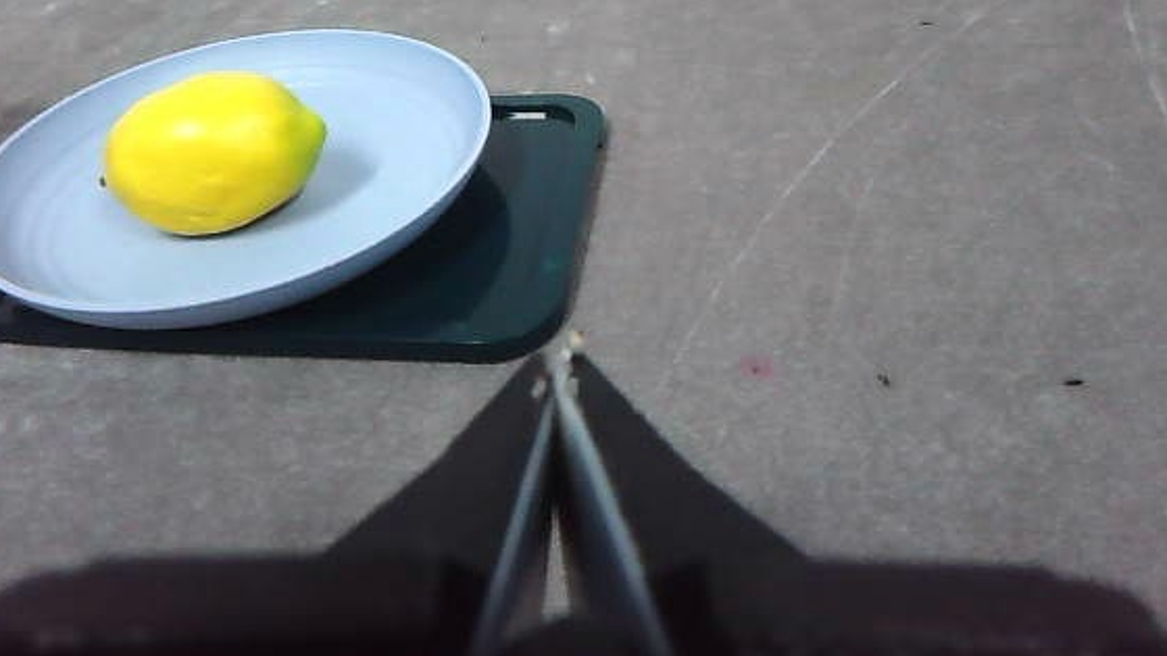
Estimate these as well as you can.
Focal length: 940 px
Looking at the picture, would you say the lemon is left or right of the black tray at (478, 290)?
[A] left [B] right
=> [A] left
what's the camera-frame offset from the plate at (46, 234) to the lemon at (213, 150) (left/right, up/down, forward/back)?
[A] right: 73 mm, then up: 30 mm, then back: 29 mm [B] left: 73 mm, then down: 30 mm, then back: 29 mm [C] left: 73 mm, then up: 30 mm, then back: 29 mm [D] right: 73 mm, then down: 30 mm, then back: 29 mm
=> [A] right: 73 mm, then up: 30 mm, then back: 29 mm
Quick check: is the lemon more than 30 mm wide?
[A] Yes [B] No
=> [A] Yes
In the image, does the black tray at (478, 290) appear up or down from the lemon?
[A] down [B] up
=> [A] down
